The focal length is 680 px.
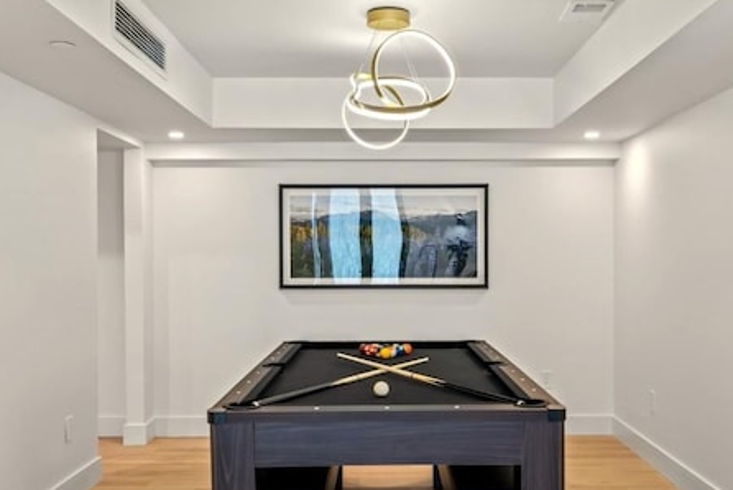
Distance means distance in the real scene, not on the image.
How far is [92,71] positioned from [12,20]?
657mm

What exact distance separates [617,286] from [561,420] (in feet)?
10.3

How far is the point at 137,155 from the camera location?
503cm

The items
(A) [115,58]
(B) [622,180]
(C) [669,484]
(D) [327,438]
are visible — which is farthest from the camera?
(B) [622,180]

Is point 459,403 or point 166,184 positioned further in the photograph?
point 166,184

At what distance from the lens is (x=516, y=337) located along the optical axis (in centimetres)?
518

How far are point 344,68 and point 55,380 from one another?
2.45m

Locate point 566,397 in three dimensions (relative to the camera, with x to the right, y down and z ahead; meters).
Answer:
(1.55, 1.18, 5.18)

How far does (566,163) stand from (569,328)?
1.27 metres

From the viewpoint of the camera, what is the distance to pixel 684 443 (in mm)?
3872

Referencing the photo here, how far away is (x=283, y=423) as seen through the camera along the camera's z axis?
7.53ft

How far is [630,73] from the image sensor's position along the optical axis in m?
3.16

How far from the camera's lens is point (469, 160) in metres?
5.17

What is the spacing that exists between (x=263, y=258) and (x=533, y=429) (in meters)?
3.27

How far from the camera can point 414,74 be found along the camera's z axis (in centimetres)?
431

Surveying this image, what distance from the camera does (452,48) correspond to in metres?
3.87

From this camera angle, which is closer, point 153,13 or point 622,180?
point 153,13

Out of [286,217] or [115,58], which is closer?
[115,58]

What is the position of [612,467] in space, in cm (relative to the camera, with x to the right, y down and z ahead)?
(160, 145, 429)

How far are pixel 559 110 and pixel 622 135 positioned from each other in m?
0.73

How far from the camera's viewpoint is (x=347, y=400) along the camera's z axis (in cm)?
257

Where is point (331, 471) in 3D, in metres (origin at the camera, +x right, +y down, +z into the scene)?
(-0.16, 1.02, 3.03)

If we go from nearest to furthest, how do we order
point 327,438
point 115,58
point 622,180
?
point 327,438 < point 115,58 < point 622,180
